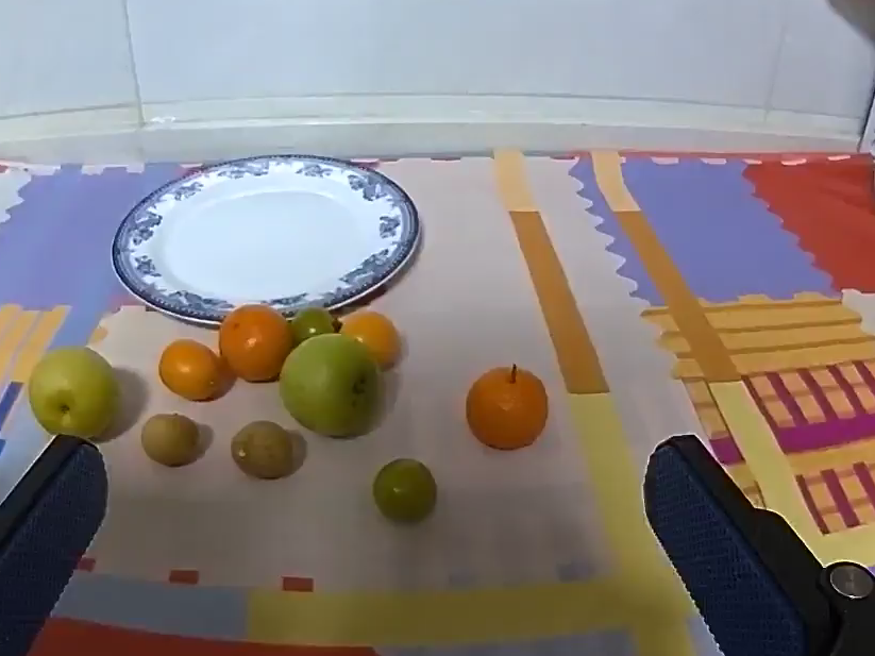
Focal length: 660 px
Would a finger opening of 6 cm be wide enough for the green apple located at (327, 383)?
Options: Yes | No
Yes
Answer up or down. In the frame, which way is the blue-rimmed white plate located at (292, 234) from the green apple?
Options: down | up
up
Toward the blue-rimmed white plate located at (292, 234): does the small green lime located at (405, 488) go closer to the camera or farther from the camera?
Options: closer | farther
farther
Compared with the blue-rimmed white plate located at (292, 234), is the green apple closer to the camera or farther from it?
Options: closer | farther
closer
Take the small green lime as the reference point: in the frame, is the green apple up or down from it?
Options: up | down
up
